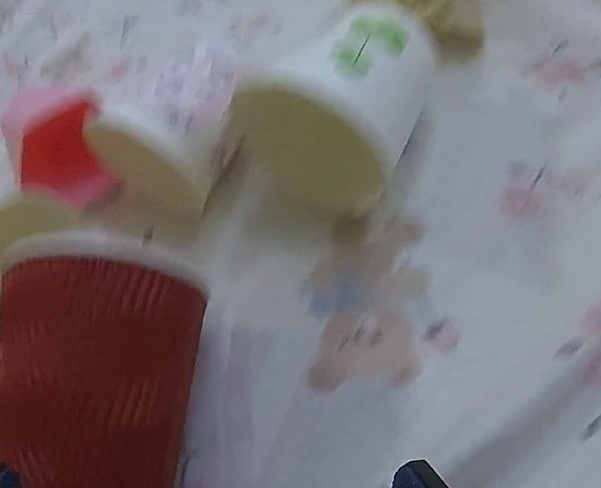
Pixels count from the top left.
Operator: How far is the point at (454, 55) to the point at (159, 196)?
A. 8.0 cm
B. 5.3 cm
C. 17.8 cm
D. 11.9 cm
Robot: C
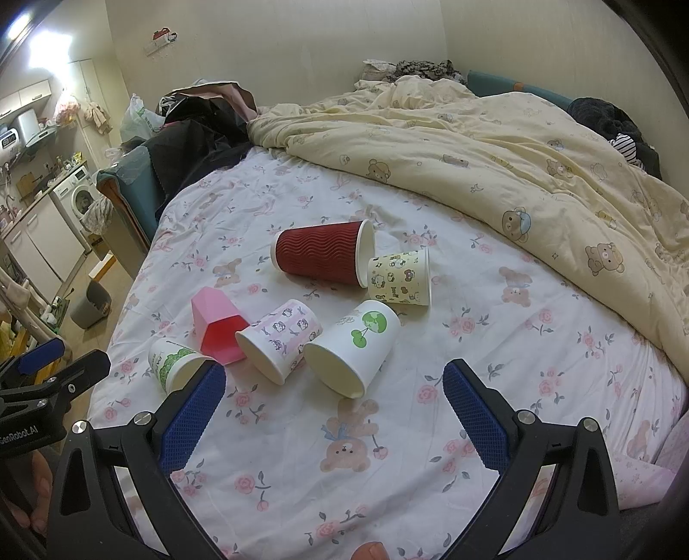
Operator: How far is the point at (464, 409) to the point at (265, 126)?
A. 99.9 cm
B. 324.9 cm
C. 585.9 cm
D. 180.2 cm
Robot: A
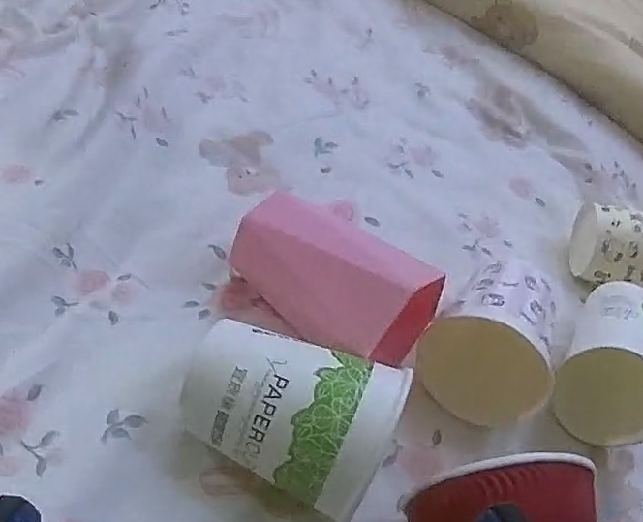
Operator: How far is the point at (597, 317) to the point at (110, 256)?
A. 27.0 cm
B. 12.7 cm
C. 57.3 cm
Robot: A
